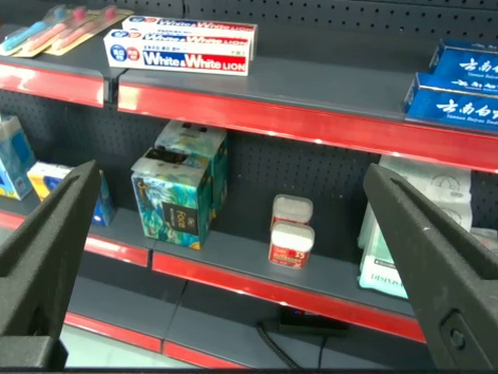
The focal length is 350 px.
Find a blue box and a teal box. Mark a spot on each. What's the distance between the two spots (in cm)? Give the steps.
Blue box: at (491, 106), depth ~ 37.5 cm
Teal box: at (170, 176), depth ~ 62.7 cm
Offset across the image ~ 38.2 cm
Depth offset = 62.7 - 37.5 = 25.2 cm
Straight-line distance = sqrt(offset across the image**2 + depth offset**2) = sqrt(38.2**2 + 25.2**2) = 45.8 cm
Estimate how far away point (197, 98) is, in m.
0.454
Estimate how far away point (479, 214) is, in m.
0.767
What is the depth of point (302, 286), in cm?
67.7
